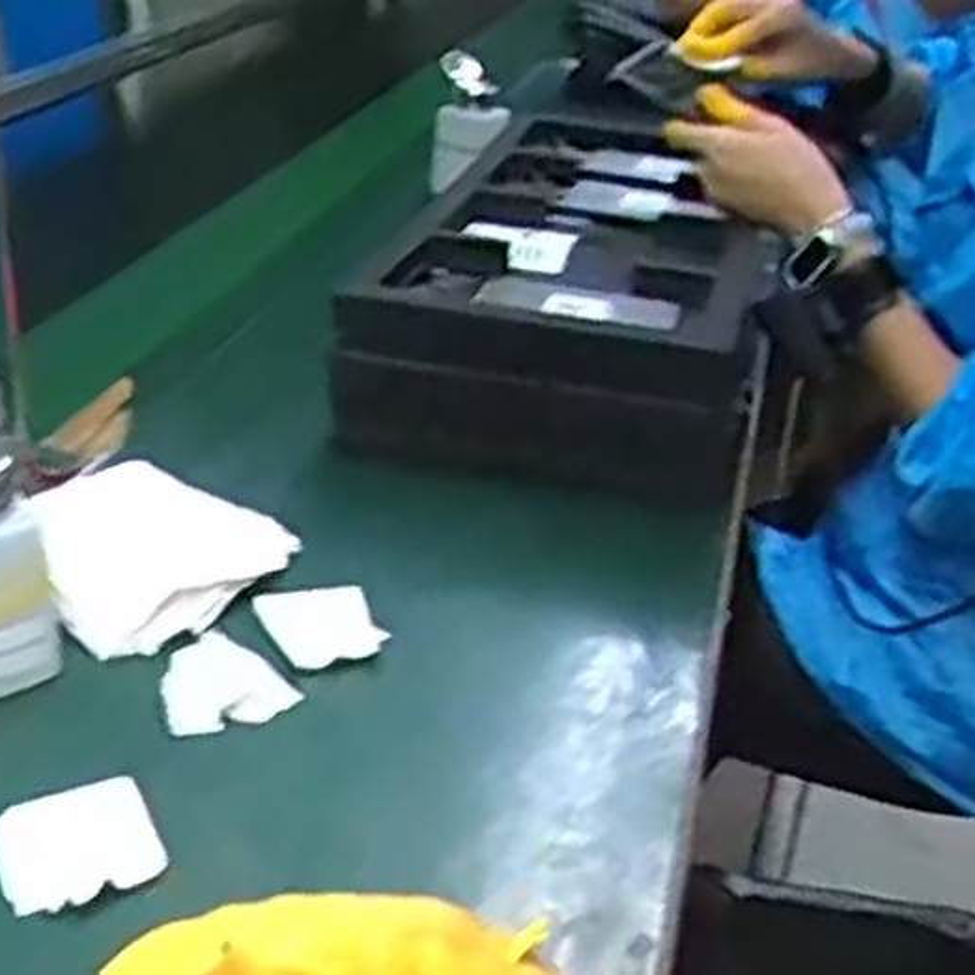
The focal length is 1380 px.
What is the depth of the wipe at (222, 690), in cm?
59.3
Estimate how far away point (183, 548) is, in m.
0.65
